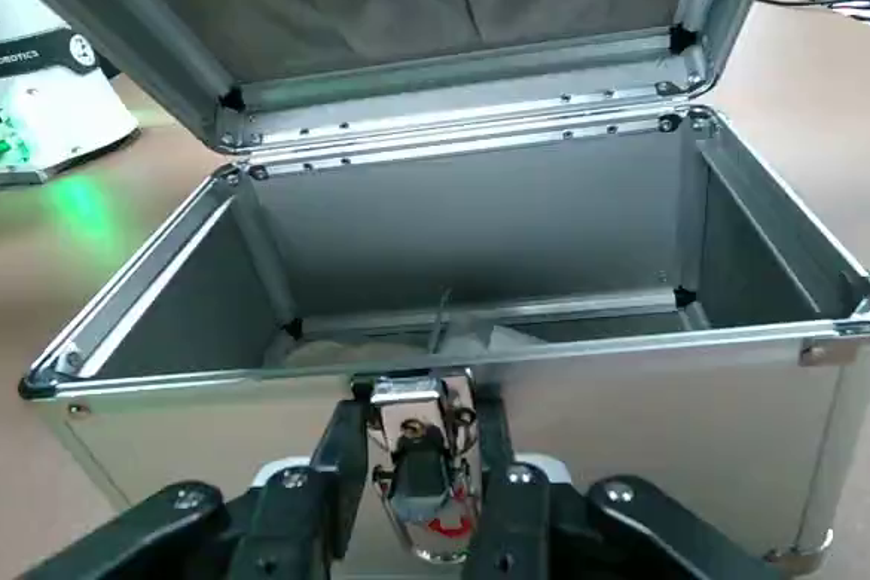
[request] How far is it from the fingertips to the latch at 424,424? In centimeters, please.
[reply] That's about 1.3 centimeters.
